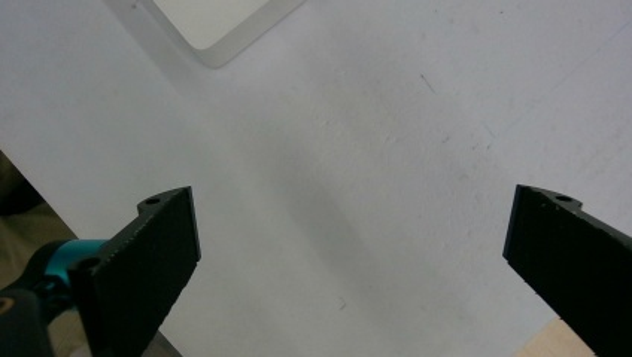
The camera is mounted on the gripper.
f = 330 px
is the strip @ (216, 23) nearer to camera compared to the point at (425, 261)
(A) No (B) Yes
(B)
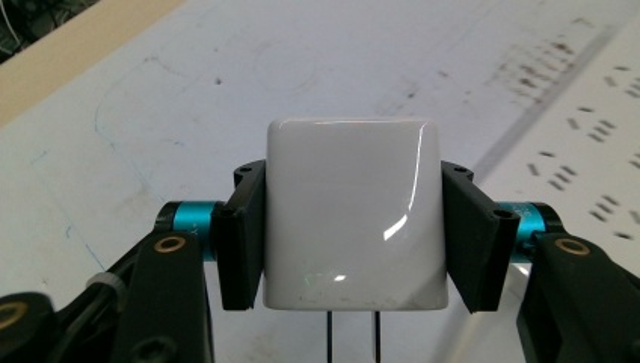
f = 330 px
is the point at (184, 191) nearer to camera compared to the point at (163, 68)
(A) Yes (B) No
(A)
